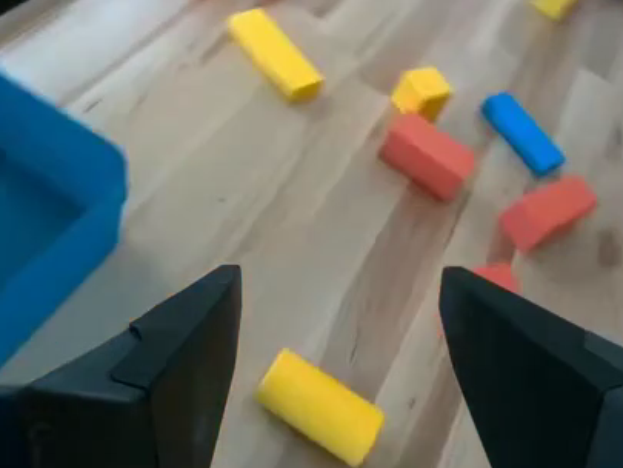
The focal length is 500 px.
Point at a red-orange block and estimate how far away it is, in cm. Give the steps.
Position in the image: (422, 153)
Edges: (389, 129), (464, 180)
Size in pixels = √((464 − 389)² + (180 − 129)²) = 91 px
Real size ≈ 6.2 cm
Depth = focal length × real size / size in pixels = 500 × 6.2 / 91 = 34.1 cm
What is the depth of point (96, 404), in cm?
4.5
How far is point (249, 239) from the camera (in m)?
0.313
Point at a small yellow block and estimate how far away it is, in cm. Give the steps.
Position in the image: (422, 91)
Edges: (400, 80), (444, 104)
Size in pixels = √((444 − 400)² + (104 − 80)²) = 50 px
Real size ≈ 3.9 cm
Depth = focal length × real size / size in pixels = 500 × 3.9 / 50 = 39.0 cm
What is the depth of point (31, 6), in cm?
37.7
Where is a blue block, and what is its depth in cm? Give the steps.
Position in the image: (508, 117)
Edges: (491, 97), (554, 170)
Size in pixels = √((554 − 491)² + (170 − 97)²) = 96 px
Real size ≈ 7.8 cm
Depth = focal length × real size / size in pixels = 500 × 7.8 / 96 = 40.6 cm
